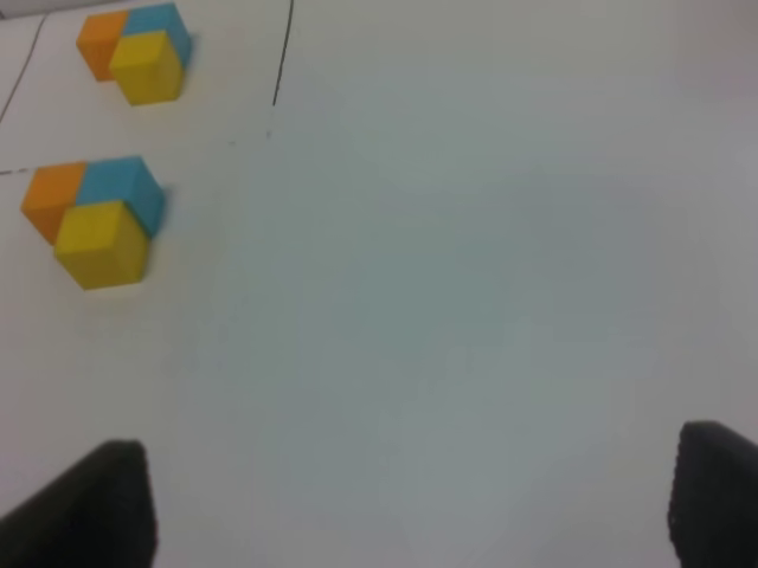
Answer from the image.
**The gripper needs to line up with the yellow block seen at (102, 243); what side-to-side move does that take? Answer in a sentence.**
The sideways correction needed to align the end effector with the yellow block seen at (102, 243) is 17 cm left.

**Suppose you drive the end effector forward by 40 cm. Would you still come up short of the yellow block seen at (102, 243)? True or false?**
false

